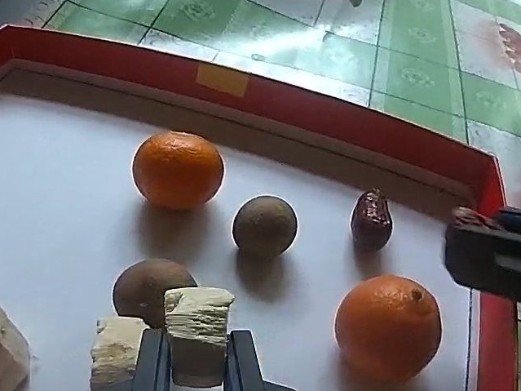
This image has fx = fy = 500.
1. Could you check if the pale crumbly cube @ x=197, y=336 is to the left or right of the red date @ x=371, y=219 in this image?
Left
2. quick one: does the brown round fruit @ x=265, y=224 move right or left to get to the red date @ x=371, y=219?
Right
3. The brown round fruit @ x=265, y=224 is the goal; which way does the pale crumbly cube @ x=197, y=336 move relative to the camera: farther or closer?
Farther
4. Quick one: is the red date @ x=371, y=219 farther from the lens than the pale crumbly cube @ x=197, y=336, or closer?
Farther
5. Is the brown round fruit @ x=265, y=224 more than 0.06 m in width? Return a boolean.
False
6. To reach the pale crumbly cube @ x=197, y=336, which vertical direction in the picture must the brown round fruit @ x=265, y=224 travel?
Down
